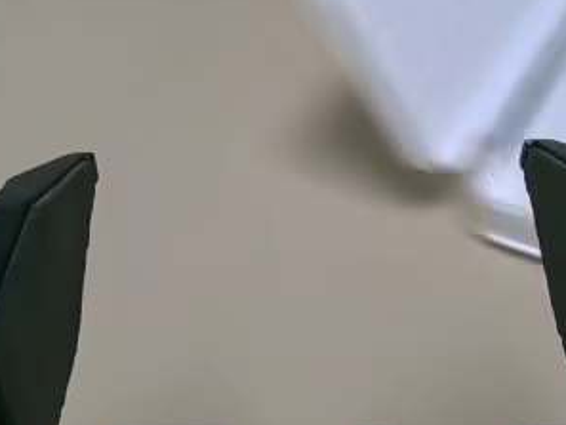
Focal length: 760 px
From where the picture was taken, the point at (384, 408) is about 8.3 in away.
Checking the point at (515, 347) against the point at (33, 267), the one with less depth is the point at (33, 267).
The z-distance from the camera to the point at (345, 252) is 10.0 in.
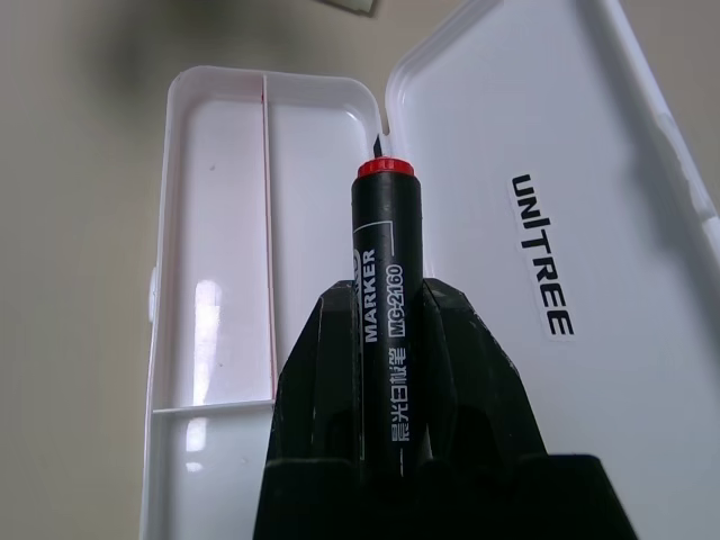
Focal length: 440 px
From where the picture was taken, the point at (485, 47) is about 6.3 in away.
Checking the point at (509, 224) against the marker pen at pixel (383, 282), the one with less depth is the marker pen at pixel (383, 282).
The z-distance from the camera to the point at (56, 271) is 6.0 in.
